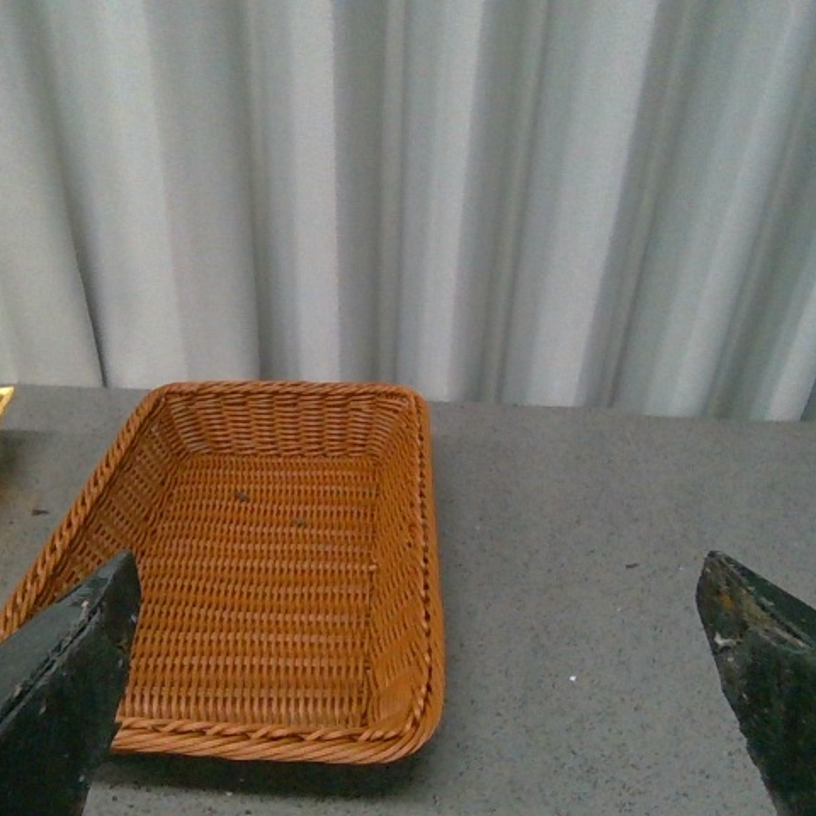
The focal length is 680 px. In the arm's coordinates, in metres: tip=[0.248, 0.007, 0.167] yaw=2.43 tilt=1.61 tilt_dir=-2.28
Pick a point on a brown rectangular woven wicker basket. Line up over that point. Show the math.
Brown rectangular woven wicker basket: at (262, 561)
Spot straight below the gripper: below the picture
Error right in the picture ≈ -0.079 m
Error up in the picture ≈ 0.304 m
Picture right, in the arm's axes = (cos(yaw), sin(yaw)) = (cos(2.43), sin(2.43)) = (-0.757, 0.653)
Picture up, in the arm's axes = (-sin(yaw), cos(yaw)) = (-0.653, -0.757)
Move = error right · picture right + error up · picture up = -0.079 · (-0.757, 0.653) + 0.304 · (-0.653, -0.757) = (-0.139, -0.282) m
New position = tip + move = (0.248, 0.007) + (-0.139, -0.282) = (0.109, -0.275) m
Distance to move = √((-0.139)² + (-0.282)²) = 0.314 m
Lined up before the move (within 0.02 m)? 0.314 ≥ 0.02, so no
